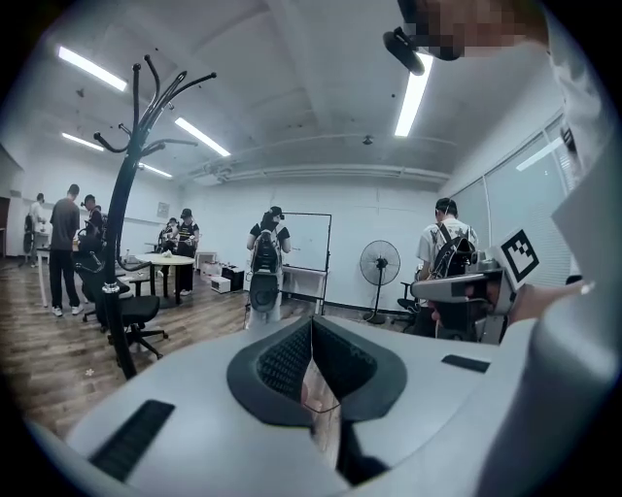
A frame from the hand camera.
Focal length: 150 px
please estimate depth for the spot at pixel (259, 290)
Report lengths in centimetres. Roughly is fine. Approximately 153 cm.
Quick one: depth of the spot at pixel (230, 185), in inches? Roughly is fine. Depth: 154 in.
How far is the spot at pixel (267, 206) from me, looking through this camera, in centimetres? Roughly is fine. Approximately 353 cm.
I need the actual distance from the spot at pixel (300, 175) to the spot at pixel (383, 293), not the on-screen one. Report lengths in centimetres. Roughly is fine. About 305 cm apart.
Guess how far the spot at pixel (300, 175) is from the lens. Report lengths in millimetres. It's about 3033 mm away.
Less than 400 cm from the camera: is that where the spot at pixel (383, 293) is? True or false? True.
